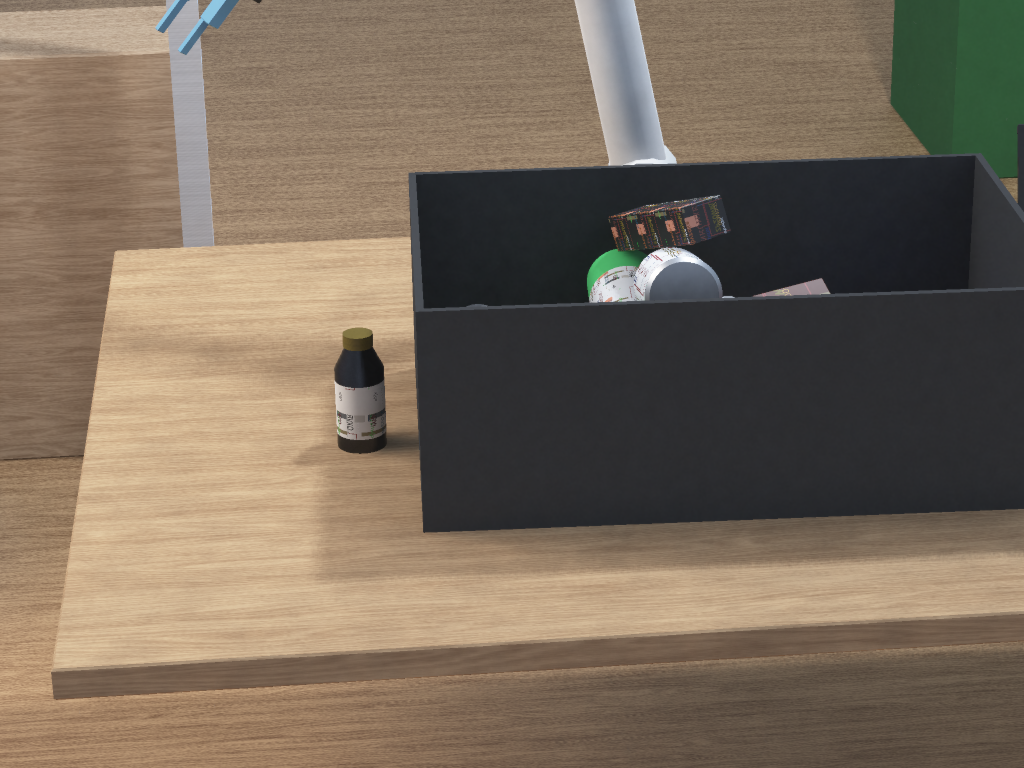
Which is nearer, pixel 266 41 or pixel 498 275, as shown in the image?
pixel 498 275

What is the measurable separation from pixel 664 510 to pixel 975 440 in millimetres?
295

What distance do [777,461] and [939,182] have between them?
1.549 ft

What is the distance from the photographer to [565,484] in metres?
2.37

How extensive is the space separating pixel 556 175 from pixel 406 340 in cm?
28.2

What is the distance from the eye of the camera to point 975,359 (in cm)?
234.6

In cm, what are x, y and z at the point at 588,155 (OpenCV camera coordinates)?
(16.2, -48.4, 544.4)

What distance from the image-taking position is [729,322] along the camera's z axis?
2319 millimetres

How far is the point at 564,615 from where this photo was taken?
222.9cm

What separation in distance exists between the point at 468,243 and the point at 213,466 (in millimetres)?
375

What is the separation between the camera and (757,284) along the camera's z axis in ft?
8.95

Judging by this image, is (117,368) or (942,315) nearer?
(942,315)

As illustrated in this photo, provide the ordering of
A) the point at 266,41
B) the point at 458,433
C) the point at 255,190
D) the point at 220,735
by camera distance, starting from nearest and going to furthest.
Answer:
the point at 458,433 → the point at 220,735 → the point at 255,190 → the point at 266,41

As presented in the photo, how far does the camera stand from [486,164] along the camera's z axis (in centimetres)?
540.0

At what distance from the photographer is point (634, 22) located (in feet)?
9.00

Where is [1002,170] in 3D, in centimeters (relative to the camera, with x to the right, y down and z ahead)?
(100.1, -43.6, 524.3)

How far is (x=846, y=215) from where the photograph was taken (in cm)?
270.3

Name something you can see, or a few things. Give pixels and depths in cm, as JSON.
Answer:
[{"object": "bottle", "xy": [360, 394], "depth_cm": 252.5}]
